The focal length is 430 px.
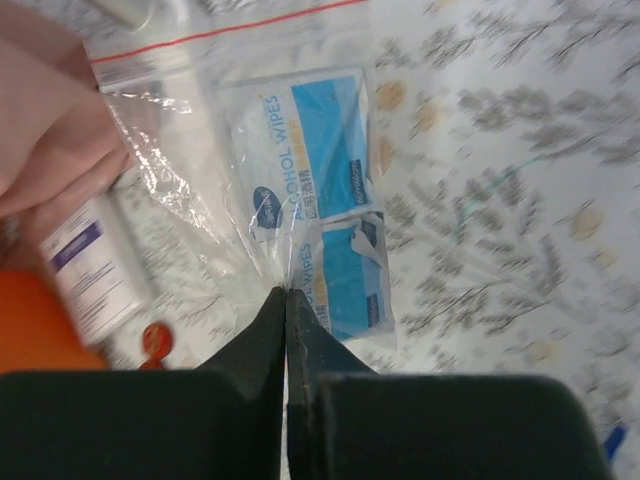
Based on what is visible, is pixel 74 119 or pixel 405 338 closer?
pixel 405 338

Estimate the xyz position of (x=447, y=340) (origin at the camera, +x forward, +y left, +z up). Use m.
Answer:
(0.240, -0.069, -0.055)

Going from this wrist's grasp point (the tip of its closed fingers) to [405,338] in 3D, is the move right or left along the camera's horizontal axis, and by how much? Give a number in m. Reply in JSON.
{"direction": "right", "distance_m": 0.059}

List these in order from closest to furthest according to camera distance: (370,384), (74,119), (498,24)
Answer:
(370,384) → (498,24) → (74,119)

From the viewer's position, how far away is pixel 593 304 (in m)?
0.217

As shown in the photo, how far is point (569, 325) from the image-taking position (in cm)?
22.0

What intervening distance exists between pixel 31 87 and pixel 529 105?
27.4 centimetres

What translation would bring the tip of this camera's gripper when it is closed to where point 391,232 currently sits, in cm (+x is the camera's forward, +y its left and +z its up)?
(10.8, -5.3, 2.4)

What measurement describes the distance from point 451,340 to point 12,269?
0.388 meters

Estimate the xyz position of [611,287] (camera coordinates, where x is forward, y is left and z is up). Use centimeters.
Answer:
(21.5, -13.9, -2.3)

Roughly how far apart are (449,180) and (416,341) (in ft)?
0.302

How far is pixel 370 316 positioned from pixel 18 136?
0.232m

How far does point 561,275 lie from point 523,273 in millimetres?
17

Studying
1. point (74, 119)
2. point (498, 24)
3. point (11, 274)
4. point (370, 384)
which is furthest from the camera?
point (11, 274)

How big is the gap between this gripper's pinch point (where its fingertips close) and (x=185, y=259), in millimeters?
183

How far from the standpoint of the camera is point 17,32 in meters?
0.235

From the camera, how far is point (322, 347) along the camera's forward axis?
9.1 cm

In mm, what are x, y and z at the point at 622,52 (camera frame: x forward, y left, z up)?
(222, -148, 92)

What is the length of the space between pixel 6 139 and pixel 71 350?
160mm

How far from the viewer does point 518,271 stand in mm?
230

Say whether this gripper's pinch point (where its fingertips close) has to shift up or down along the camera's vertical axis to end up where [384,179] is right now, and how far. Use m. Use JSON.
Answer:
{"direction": "up", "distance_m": 0.056}

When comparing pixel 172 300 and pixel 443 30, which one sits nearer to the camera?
pixel 443 30

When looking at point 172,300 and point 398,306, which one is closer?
point 398,306

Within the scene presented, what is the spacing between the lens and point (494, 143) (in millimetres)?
240

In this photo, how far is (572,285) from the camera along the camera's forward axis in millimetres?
221

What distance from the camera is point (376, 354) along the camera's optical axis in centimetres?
25.4

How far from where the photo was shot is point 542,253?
0.227 metres
